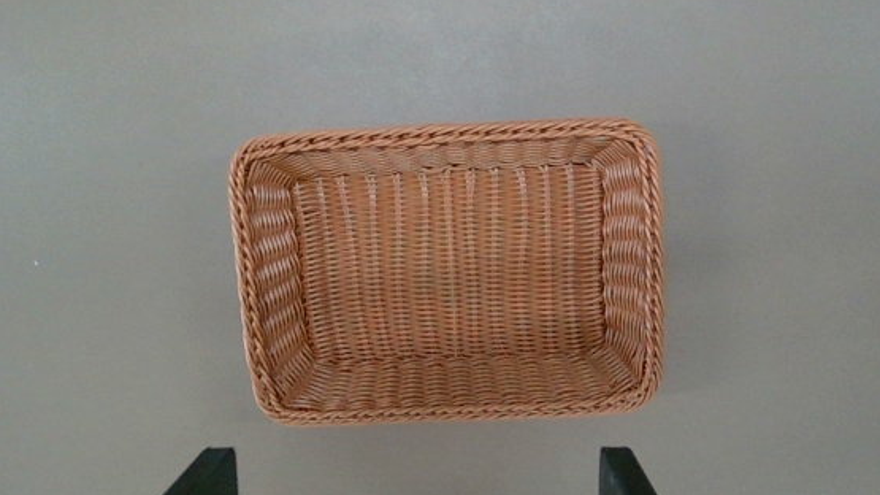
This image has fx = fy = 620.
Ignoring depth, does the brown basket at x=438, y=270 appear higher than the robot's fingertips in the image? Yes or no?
Yes.
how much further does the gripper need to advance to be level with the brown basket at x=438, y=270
0.388 metres in the pointing direction.
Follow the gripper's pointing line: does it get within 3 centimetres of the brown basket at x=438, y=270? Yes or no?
yes
